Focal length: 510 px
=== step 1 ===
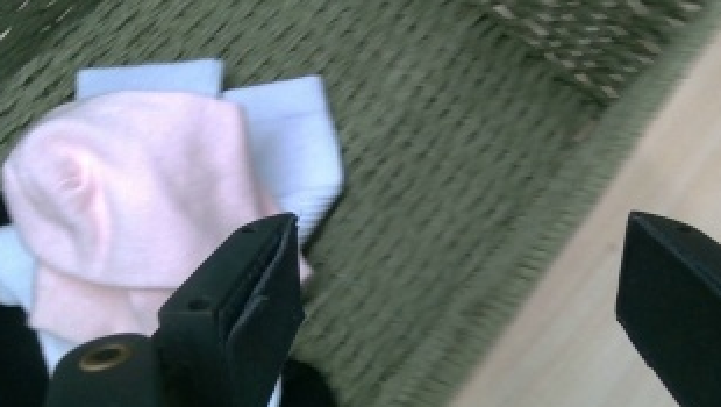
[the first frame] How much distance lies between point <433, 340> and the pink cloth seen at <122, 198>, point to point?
It's about 13.1 cm.
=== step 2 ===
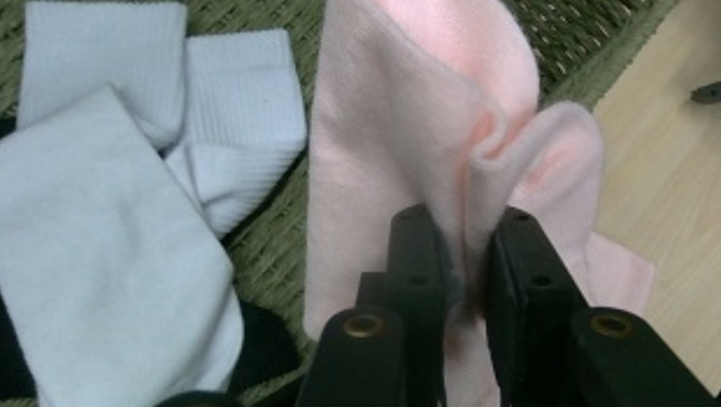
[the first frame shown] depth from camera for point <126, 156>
About 19.8 cm from the camera.
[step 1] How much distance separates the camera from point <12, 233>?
Roughly 22.3 cm from the viewpoint.
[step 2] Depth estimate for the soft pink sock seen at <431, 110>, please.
Estimated at 8.2 cm.
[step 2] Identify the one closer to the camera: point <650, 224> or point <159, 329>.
Point <159, 329> is nearer.
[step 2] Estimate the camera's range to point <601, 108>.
Approximately 29.6 cm.
